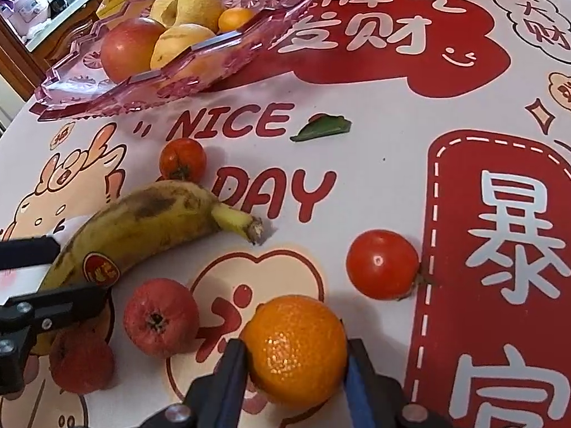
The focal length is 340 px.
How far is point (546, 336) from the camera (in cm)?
11.2
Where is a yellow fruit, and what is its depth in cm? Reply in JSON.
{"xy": [294, 337], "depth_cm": 10.8}
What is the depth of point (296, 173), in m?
0.178
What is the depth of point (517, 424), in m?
0.102
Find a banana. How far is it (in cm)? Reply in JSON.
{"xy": [164, 214], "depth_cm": 15.4}
